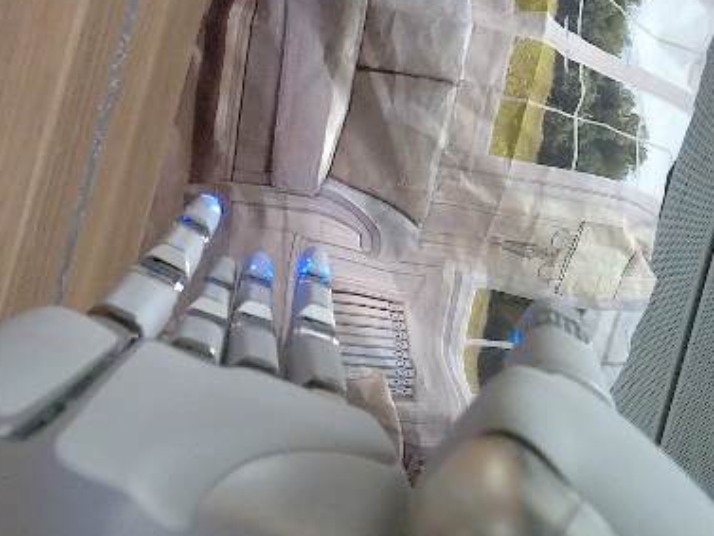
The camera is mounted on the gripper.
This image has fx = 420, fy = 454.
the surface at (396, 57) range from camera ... 0.608 metres.
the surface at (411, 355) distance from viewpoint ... 0.646 metres.
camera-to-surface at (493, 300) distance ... 0.718 metres.
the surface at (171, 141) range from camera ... 0.559 metres.
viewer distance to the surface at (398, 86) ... 0.617 metres.
